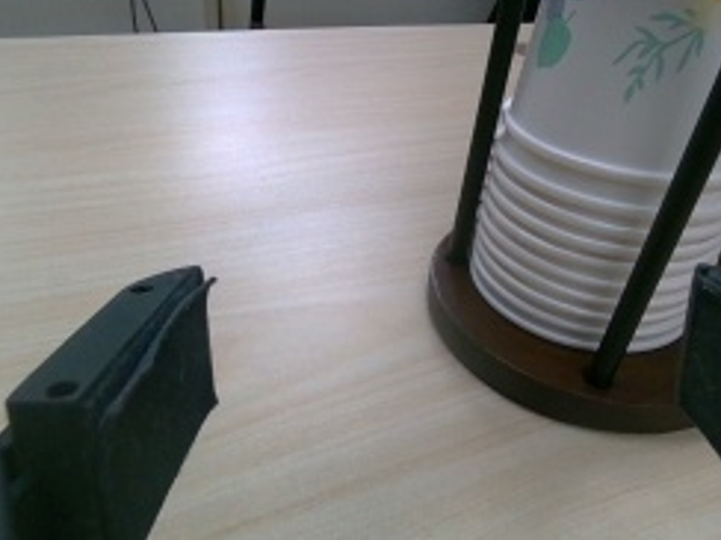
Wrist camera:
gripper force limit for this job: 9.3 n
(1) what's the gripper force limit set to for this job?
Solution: 9.3 n
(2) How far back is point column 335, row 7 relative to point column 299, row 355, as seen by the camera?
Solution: around 124.5 centimetres
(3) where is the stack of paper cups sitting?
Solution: the cups are sitting on the dark brown base of the holder, on the table.
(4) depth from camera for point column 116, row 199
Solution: around 26.1 centimetres
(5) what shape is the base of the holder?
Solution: the base is a flat, round disc.
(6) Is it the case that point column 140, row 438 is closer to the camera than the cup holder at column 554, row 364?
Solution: yes
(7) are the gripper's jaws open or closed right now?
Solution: open
